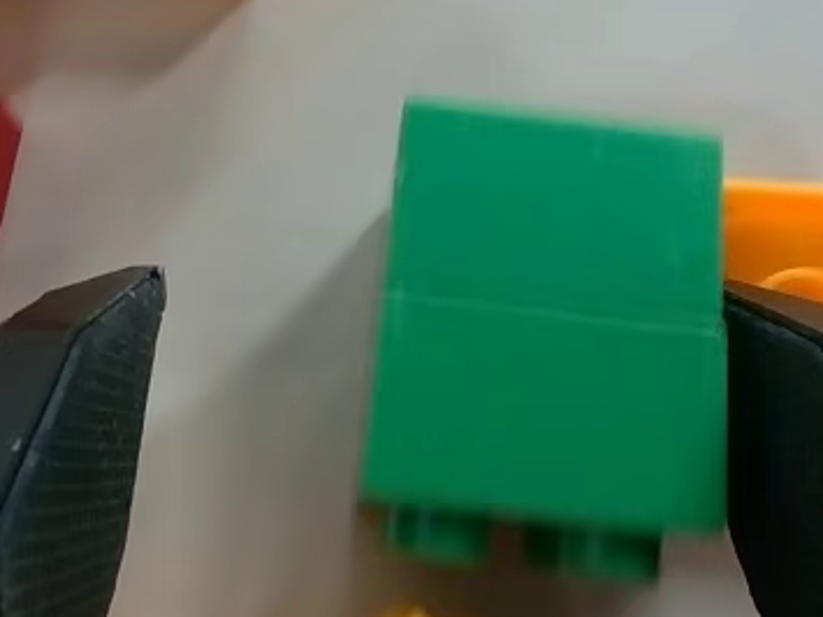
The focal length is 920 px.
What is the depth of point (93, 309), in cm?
8.6
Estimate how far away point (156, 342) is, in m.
0.109
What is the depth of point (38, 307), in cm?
8.8
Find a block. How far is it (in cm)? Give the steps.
Pixel: (550, 330)
Edges: (535, 564), (584, 122)
Span in the image = √((584 − 535)² + (564 − 122)²) = 445 px
Actual span ≈ 4.4 cm
Distance from the camera = focal length × actual span ÷ span in the image = 920 × 4.4 ÷ 445 = 9.1 cm
